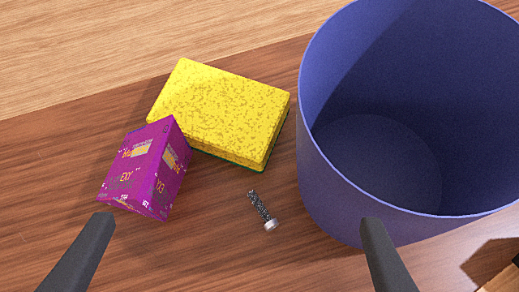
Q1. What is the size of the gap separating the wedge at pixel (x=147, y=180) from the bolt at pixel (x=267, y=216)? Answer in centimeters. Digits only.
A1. 5.9

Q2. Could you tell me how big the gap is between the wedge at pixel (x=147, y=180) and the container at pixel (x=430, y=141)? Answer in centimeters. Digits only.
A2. 9.1

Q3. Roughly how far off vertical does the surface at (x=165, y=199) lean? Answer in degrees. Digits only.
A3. 0

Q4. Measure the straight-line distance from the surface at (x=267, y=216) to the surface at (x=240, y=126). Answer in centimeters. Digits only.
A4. 7.8

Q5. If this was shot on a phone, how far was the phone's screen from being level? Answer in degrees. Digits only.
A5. 22

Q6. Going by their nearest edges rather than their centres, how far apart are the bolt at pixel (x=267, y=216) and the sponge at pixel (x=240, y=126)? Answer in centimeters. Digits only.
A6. 1.7

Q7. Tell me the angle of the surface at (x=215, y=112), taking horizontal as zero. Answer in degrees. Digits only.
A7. 0

